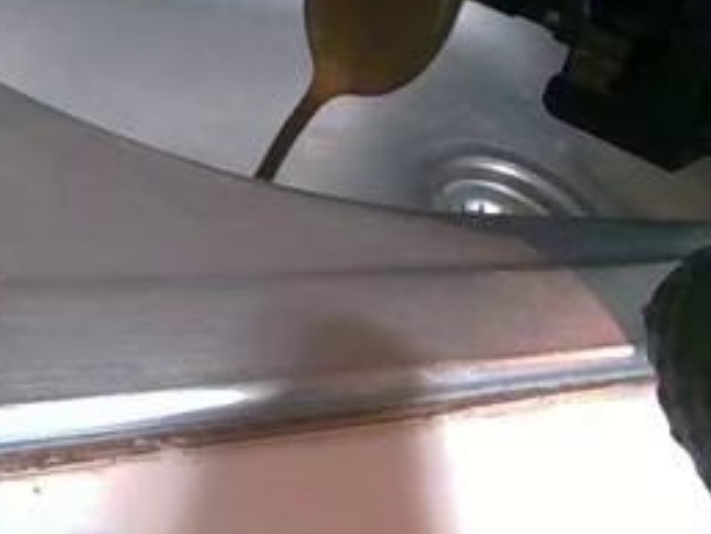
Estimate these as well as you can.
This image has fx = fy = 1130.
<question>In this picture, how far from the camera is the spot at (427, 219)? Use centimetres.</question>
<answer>Its depth is about 15.7 cm.</answer>
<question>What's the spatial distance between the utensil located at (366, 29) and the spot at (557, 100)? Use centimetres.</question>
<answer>About 4.7 cm, straight-line.</answer>
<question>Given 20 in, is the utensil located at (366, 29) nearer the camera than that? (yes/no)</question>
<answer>Yes</answer>
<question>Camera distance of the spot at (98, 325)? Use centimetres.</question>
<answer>I'd say 12.2 cm.</answer>
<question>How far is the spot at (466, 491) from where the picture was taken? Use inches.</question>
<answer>The camera is 5.2 in from the spot at (466, 491).</answer>
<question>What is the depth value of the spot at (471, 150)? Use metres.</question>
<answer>0.543 m.</answer>
